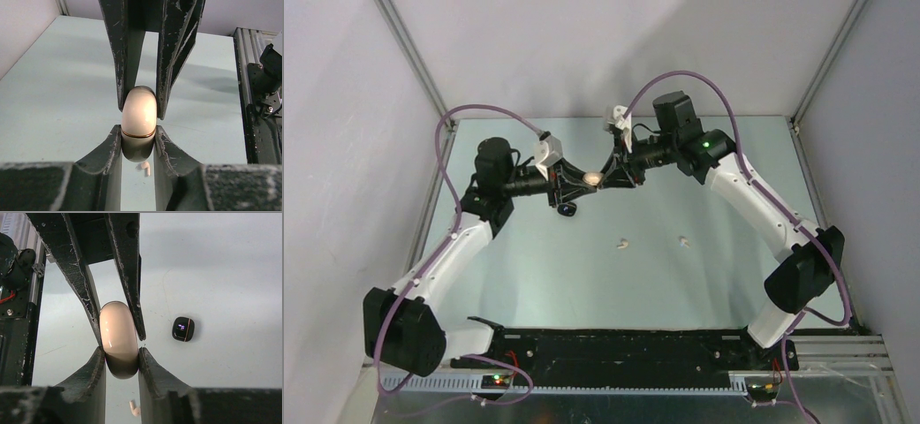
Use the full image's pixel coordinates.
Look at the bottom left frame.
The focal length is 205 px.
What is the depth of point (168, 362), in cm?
43.3
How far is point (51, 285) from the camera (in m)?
0.518
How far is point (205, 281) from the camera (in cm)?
48.9
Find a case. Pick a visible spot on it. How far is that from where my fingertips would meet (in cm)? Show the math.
Where the fingertips would meet: pixel (124, 351), depth ≈ 14.9 cm
Case: pixel (117, 337), depth ≈ 12.7 cm
Forward = object depth - fingertip depth = 12.7 - 14.9 = -2.2 cm
Right of the fingertips ≈ -0.4 cm
Down from the fingertips ≈ -1.1 cm
Total distance = √(forward² + right² + down²) = √((-2.2)² + (-0.4)² + (-1.1)²) = 2.5 cm
